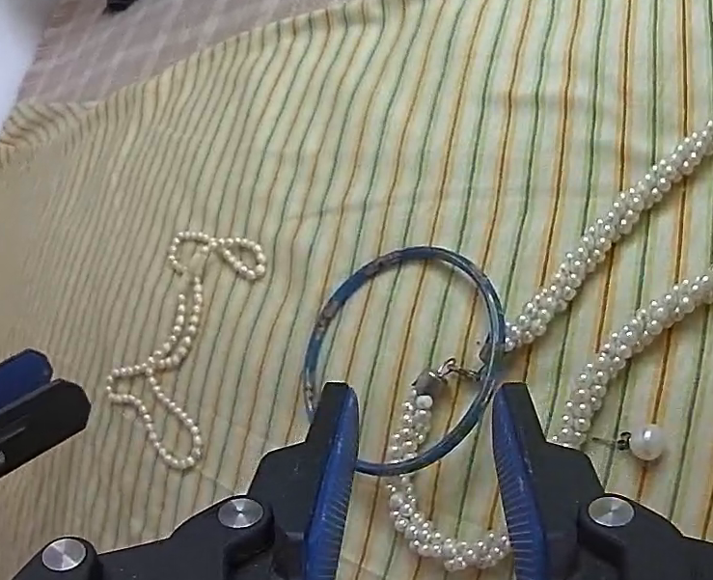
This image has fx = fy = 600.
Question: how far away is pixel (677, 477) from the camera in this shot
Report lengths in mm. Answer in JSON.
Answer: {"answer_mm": 123}

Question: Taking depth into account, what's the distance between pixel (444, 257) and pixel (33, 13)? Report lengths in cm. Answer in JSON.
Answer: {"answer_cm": 53.1}

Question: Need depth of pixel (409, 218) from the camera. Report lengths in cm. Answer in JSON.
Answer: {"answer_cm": 19.0}

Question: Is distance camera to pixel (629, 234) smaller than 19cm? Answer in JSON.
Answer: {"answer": true}

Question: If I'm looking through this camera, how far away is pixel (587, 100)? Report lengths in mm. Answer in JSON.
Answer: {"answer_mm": 165}

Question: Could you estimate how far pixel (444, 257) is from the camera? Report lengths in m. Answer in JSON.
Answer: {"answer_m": 0.177}

